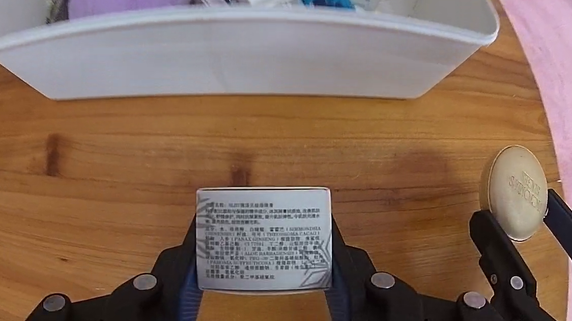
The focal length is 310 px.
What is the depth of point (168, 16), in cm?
12.2
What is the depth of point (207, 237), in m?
0.10
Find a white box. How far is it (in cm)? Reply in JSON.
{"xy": [258, 239], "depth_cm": 9.4}
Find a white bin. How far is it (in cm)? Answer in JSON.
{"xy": [431, 28], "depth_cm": 12.5}
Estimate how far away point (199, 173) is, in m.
0.18
